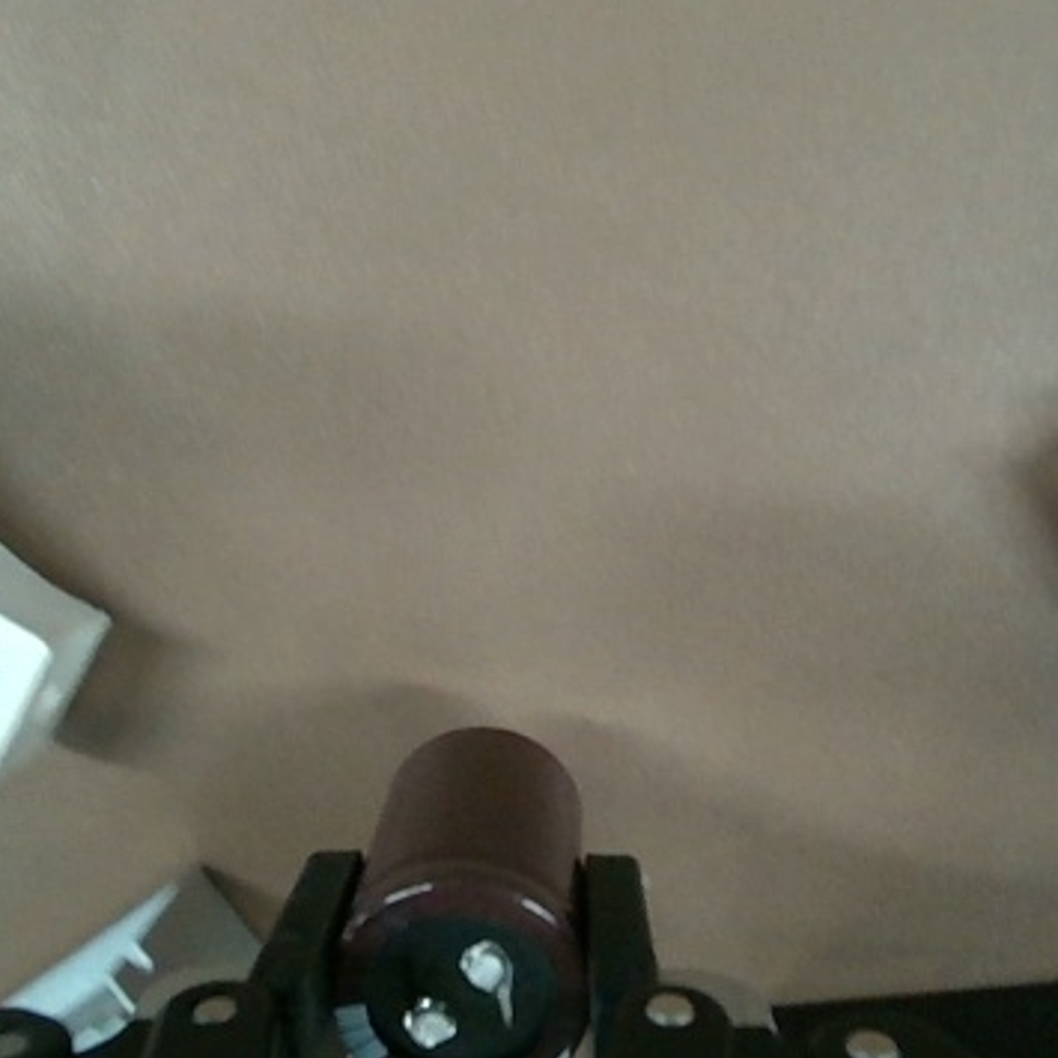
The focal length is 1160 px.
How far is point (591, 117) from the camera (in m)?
0.179
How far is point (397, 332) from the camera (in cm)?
18.4
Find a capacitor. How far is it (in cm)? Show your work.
Pixel: (472, 827)
Edges: (353, 916), (579, 916)
Span in the image = 579 - 353 = 226 px
True span ≈ 2.6 cm
Depth = focal length * true span / span in the image = 1160 * 2.6 / 226 = 13.3 cm
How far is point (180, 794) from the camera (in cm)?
19.6
